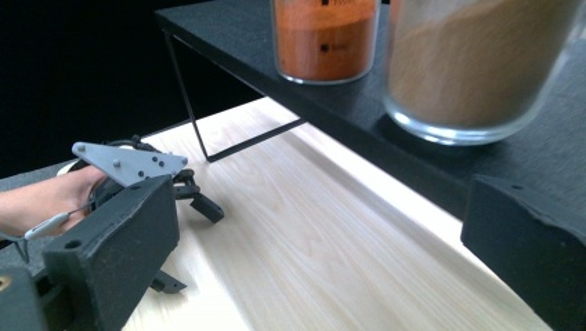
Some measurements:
### So how far away from us is pixel [340, 115] in this picture?
13.3 cm.

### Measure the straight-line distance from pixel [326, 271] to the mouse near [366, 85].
Not in this picture.

### What is the depth value of pixel [542, 19]?
8.1 cm.

### Where along the depth axis is the orange jar near [325, 42], counting from the camera?
14.7 cm.

